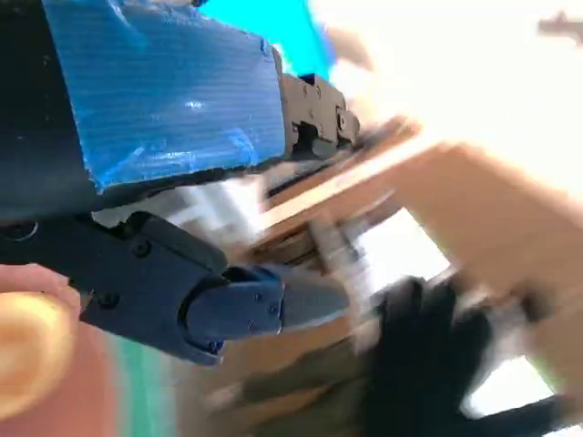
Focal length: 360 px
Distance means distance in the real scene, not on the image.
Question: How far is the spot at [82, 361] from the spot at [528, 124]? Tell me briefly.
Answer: Around 3.52 meters.

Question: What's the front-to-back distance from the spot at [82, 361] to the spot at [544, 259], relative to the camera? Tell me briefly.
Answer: by 1.89 meters

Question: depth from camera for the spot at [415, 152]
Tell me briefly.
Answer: I'd estimate 3.42 meters.

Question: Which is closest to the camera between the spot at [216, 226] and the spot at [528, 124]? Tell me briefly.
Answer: That would be the spot at [216, 226].

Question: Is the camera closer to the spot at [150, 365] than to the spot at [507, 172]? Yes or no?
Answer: yes

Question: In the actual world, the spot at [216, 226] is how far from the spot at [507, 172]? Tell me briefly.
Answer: Around 2.70 meters.

